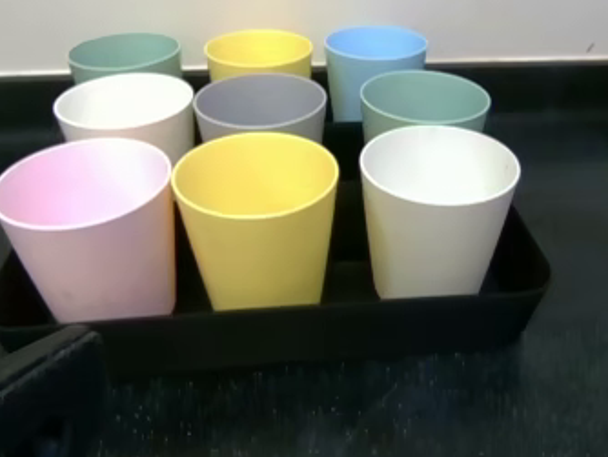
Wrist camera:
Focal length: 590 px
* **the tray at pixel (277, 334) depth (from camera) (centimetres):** 28.0
